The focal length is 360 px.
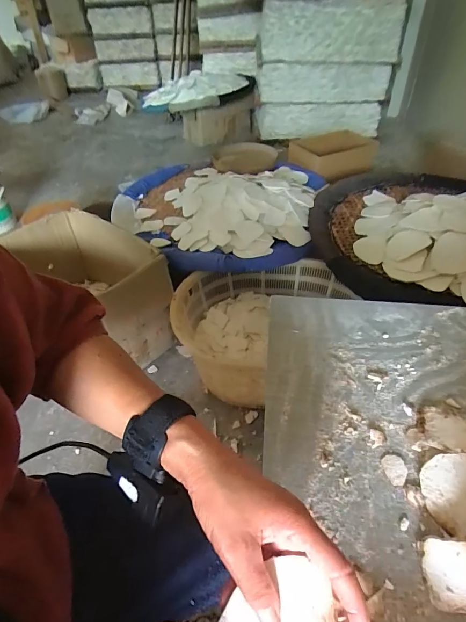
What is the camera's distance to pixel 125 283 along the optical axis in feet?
3.75

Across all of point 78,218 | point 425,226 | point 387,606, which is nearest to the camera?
point 387,606

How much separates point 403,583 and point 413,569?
0.02 m

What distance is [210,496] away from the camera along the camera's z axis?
246mm

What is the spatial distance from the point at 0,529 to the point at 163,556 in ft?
0.62

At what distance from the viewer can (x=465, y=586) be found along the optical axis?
29.9 cm

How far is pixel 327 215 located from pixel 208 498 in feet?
3.86

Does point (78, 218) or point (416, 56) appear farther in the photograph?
point (416, 56)

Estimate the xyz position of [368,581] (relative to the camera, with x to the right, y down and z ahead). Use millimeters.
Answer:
(117, 235, 311)

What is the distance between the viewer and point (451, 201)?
42.51 inches

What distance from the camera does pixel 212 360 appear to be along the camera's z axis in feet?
2.86

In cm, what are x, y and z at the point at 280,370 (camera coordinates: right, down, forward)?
(6.2, 7.8, 47.1)

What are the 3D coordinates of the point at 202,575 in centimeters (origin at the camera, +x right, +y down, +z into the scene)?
(-3.5, 29.7, 40.3)

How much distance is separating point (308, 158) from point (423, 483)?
5.579 ft

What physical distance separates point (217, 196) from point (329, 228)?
0.42 metres

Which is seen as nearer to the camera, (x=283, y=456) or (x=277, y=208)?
(x=283, y=456)

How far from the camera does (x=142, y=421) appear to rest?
0.890ft

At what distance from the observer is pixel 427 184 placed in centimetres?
141.8

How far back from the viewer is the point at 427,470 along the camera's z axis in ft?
1.22

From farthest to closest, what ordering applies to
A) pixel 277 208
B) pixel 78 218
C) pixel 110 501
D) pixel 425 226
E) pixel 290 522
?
pixel 78 218 > pixel 277 208 > pixel 425 226 > pixel 110 501 > pixel 290 522

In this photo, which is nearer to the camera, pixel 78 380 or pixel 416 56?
pixel 78 380

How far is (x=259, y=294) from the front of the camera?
1.24 meters

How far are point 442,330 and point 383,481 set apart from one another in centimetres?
25.5
